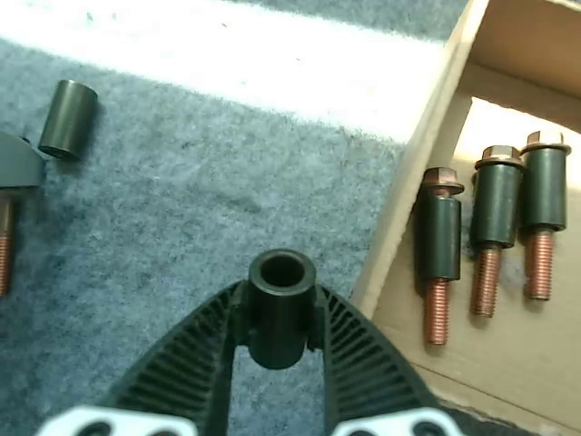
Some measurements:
**Question:** Determine whether the sleeve seen at column 281, row 304 is narrower than 2 inches. (Y/N)
**Answer:** Y

**Question:** Estimate the distance from the camera to the sleeve seen at column 281, row 304. A rough figure will do. Tell me briefly.
**Answer:** Estimated at 4 inches.

